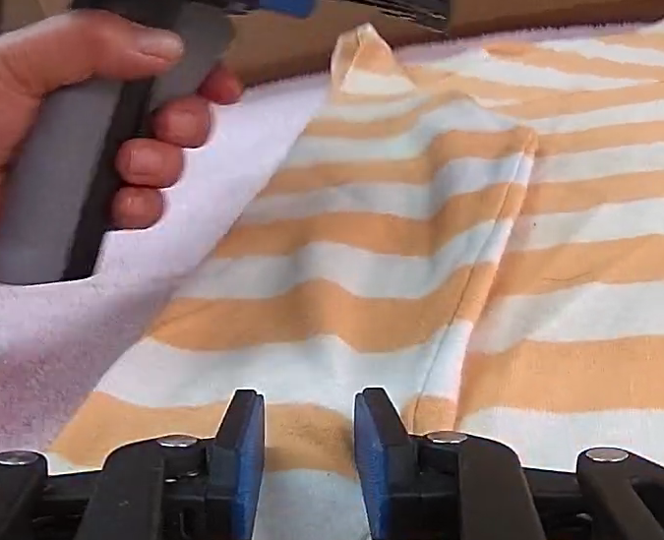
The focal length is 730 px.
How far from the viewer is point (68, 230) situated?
0.21 meters

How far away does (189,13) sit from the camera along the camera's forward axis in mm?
211

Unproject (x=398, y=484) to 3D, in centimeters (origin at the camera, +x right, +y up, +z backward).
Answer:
(0.9, -3.0, -9.9)

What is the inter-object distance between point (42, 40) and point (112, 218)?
0.06 meters

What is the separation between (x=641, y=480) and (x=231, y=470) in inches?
2.20

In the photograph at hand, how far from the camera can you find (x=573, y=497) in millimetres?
88

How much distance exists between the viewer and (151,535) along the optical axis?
0.241ft

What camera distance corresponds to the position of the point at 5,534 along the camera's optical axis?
0.07 metres

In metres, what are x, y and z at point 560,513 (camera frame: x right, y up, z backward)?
(0.029, -0.032, -0.088)

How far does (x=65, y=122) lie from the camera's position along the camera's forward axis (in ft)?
0.67

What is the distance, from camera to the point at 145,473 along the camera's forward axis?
0.09m

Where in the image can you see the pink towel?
(208, 167)

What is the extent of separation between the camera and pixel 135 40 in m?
0.20
